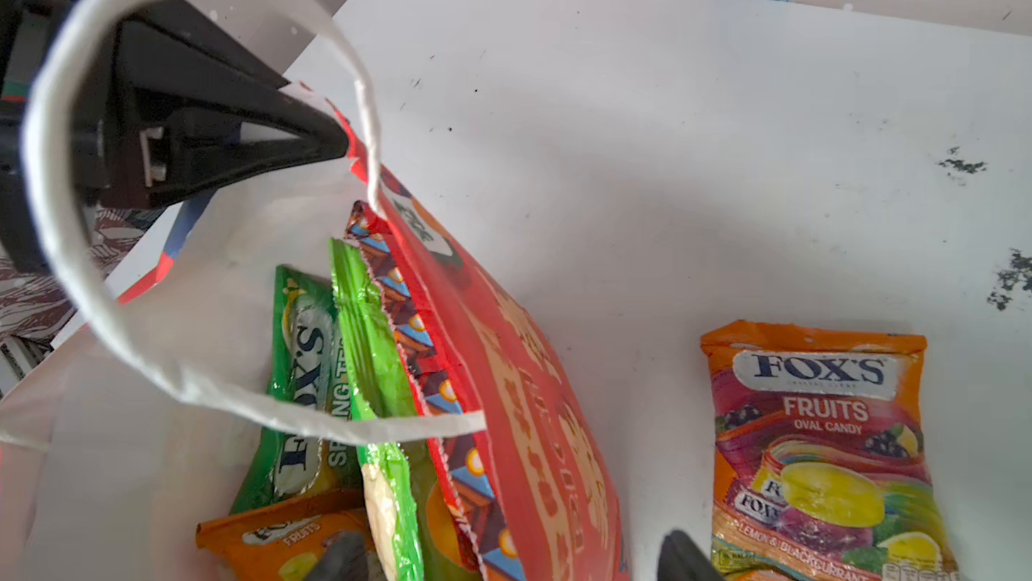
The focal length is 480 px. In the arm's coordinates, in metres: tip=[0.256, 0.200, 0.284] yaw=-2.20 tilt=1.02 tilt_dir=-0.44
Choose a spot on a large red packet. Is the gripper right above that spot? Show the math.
Large red packet: at (423, 343)
Going straight down, the gripper lands at: (582, 563)
Error right in the picture: about -0.038 m
Error up in the picture: about 0.059 m
Picture right, in the arm's axes = (cos(yaw), sin(yaw)) = (cos(-2.20), sin(-2.20)) = (-0.589, -0.808)
Picture up, in the arm's axes = (-sin(yaw), cos(yaw)) = (0.808, -0.589)
Move = error right * picture right + error up * picture up = -0.038 * (-0.589, -0.808) + 0.059 * (0.808, -0.589) = (0.070, -0.004) m
Goal = tip + move = (0.256, 0.200) + (0.070, -0.004) = (0.326, 0.196) m
Length of the move = sqrt(0.070^2 + (-0.004)^2) = 0.070 m
Lined up (within 0.02 m)? 0.070 >= 0.02, so no
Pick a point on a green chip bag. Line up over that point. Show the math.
Green chip bag: at (384, 378)
Going straight down, the gripper lands at: (582, 563)
Error right in the picture: about -0.068 m
Error up in the picture: about 0.061 m
Picture right, in the arm's axes = (cos(yaw), sin(yaw)) = (cos(-2.20), sin(-2.20)) = (-0.589, -0.808)
Picture up, in the arm's axes = (-sin(yaw), cos(yaw)) = (0.808, -0.589)
Move = error right * picture right + error up * picture up = -0.068 * (-0.589, -0.808) + 0.061 * (0.808, -0.589) = (0.089, 0.019) m
Goal = tip + move = (0.256, 0.200) + (0.089, 0.019) = (0.345, 0.219) m
Length of the move = sqrt(0.089^2 + 0.019^2) = 0.091 m
Already lined up (within 0.02 m)? 0.091 >= 0.02, so no
